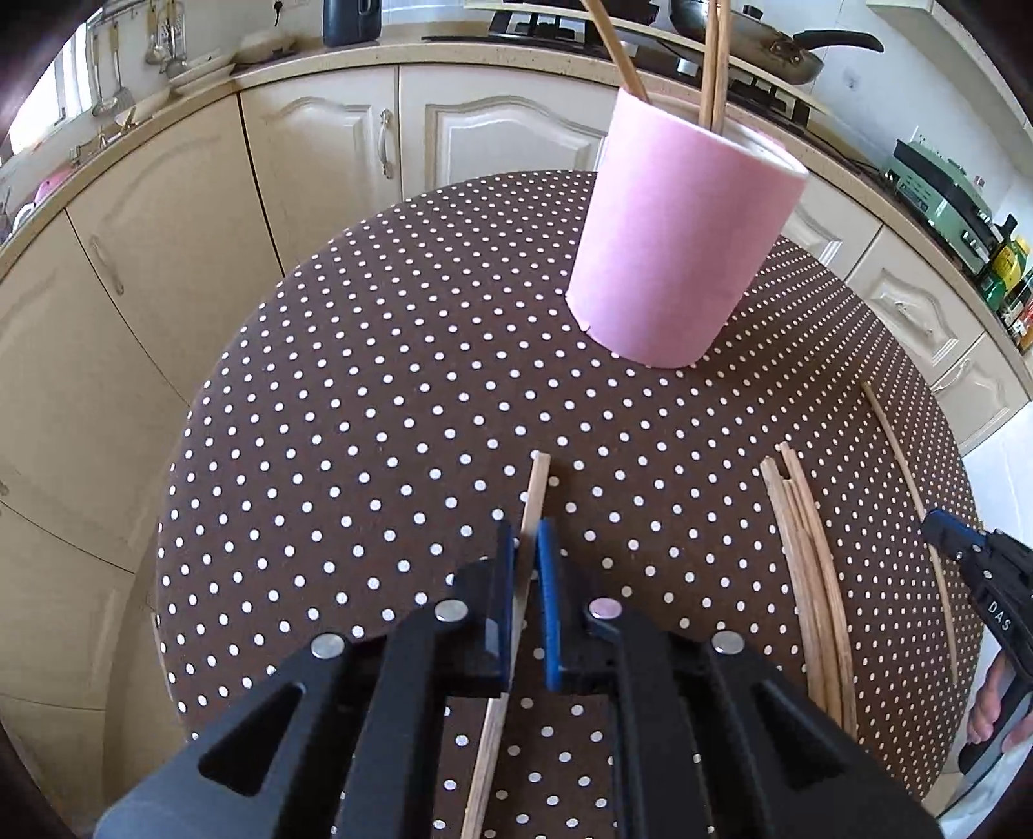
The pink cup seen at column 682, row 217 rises 4.2 in from the work surface.
